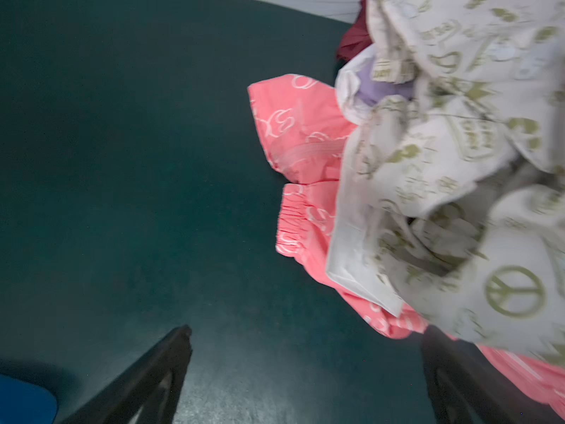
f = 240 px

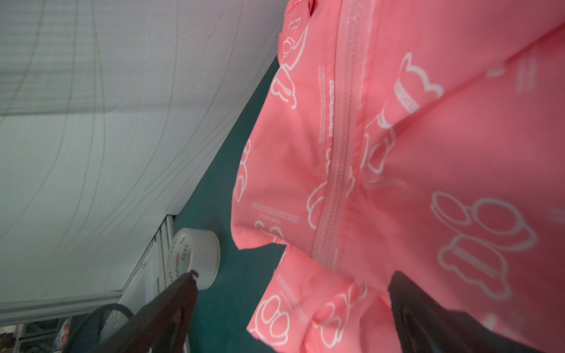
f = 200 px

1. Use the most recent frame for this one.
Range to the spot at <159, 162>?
0.409 meters
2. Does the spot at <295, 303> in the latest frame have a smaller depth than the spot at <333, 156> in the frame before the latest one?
yep
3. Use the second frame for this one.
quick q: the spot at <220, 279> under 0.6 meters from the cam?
yep
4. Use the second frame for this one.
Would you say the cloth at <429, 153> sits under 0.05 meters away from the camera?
nope
